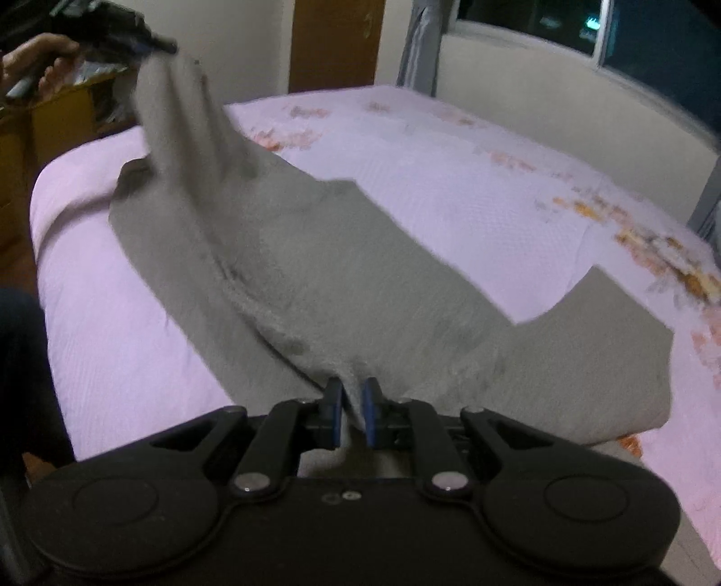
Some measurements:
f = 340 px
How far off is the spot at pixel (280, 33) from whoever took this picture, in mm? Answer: I'd say 1903 millimetres.
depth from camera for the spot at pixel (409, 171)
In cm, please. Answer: 50.1 centimetres, roughly.
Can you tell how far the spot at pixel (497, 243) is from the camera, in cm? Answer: It's 36.7 centimetres away.
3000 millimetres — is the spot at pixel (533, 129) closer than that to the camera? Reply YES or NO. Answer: YES
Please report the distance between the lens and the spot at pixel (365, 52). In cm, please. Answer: Close to 168.4 centimetres.
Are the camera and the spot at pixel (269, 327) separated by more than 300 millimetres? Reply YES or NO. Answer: NO
